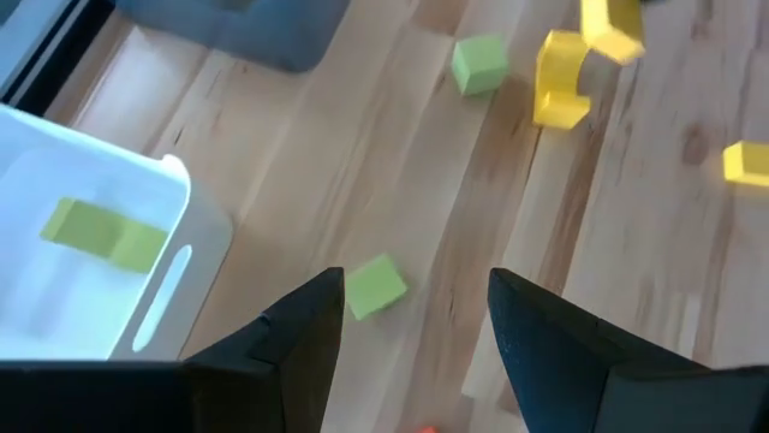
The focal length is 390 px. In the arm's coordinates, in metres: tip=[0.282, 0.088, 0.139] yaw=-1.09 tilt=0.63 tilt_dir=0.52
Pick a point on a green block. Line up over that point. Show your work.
Green block: pixel (375, 285)
Going straight down, the gripper lands at: (409, 314)
Offset right in the picture ≈ -0.023 m
Offset up in the picture ≈ 0.017 m
Picture right, in the arm's axes = (cos(yaw), sin(yaw)) = (cos(-1.09), sin(-1.09)) = (0.462, -0.887)
Picture up, in the arm's axes = (-sin(yaw), cos(yaw)) = (0.887, 0.462)
Move = offset right × picture right + offset up × picture up = -0.023 × (0.462, -0.887) + 0.017 × (0.887, 0.462) = (0.004, 0.028) m
Target = tip + move = (0.282, 0.088) + (0.004, 0.028) = (0.286, 0.116) m
Length of the move = √(0.004² + 0.028²) = 0.028 m
Lined up before moving (within 0.02 m)? 0.028 ≥ 0.02, so no
